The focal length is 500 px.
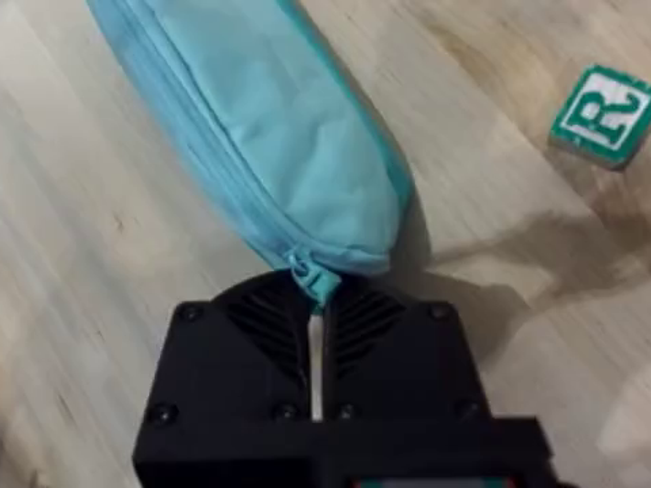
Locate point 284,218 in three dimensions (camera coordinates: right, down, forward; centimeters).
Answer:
(-1.6, -1.0, 19.4)

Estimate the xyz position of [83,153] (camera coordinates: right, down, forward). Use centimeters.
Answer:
(-16.1, -6.0, 32.4)

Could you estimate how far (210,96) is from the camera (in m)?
0.195

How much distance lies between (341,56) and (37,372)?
30.4 cm

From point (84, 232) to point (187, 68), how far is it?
181 mm

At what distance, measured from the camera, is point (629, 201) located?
0.215 metres

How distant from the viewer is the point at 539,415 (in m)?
0.234

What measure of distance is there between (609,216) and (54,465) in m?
0.386

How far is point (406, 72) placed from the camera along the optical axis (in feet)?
0.804

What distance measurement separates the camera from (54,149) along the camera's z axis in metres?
0.333

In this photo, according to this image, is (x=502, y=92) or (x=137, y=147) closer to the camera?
(x=502, y=92)

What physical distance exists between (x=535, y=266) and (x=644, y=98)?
0.082 meters

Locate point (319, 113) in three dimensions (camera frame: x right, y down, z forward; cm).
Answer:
(-0.3, -5.6, 21.0)

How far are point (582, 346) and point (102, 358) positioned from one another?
28.6cm

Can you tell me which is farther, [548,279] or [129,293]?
[129,293]

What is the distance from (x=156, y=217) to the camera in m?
0.306

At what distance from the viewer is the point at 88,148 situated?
1.056ft

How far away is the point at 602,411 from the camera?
0.738 feet

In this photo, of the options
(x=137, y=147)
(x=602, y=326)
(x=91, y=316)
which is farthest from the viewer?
(x=91, y=316)

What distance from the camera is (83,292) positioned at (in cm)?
33.2

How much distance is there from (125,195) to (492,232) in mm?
222

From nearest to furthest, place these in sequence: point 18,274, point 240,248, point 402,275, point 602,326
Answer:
point 602,326 < point 402,275 < point 240,248 < point 18,274

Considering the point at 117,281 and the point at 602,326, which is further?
the point at 117,281
